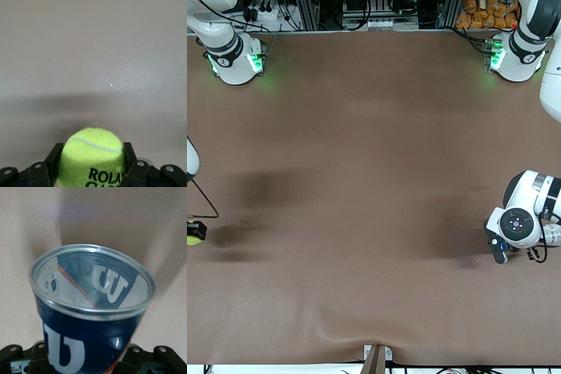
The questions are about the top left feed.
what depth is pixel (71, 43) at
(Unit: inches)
Around 10.7 inches.

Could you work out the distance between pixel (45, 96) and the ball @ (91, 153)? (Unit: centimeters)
The distance is about 17.5 centimeters.

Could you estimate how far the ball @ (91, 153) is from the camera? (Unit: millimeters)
The depth is 131 millimeters.

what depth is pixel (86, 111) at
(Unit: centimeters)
Roughly 27.2 centimeters.

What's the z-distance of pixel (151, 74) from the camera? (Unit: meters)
About 0.263 meters from the camera.

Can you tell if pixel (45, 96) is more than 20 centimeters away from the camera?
Yes.

